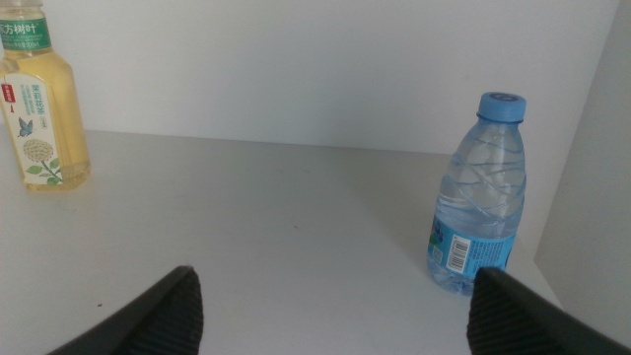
Prompt: Is the bottle @ column 483, row 183 less than 20 cm from the gripper's fingertips? (yes/no)
Response: No

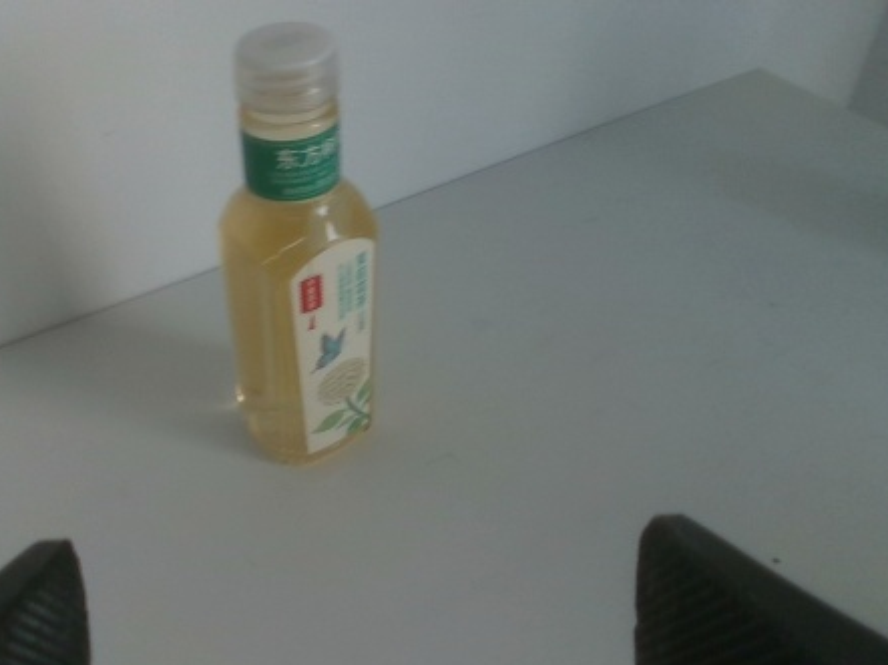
Prompt: Is the bottle less than 10 cm from the gripper's fingertips? (yes/no)
Response: No

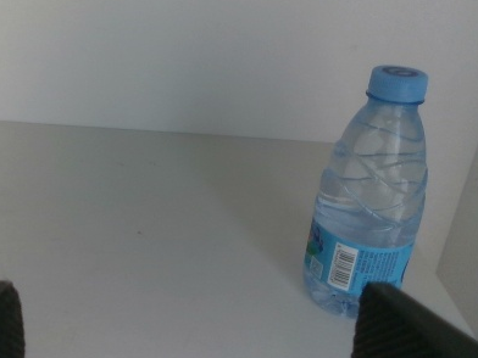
Prompt: Is the bottle @ column 373, row 178 less than 13 cm from the gripper's fingertips? (yes/no)
Response: No

